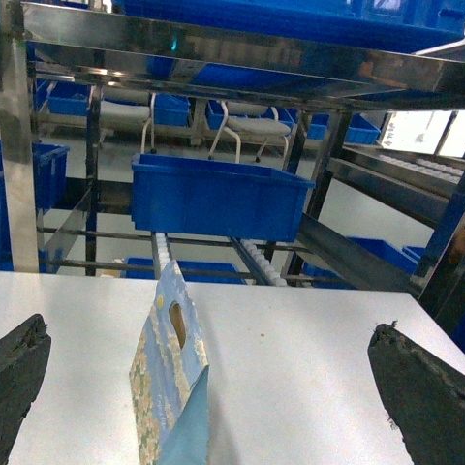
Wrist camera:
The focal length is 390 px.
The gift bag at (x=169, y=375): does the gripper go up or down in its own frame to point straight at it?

Down

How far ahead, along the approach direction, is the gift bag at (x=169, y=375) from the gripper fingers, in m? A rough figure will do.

0.14 meters

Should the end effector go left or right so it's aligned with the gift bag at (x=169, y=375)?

Left

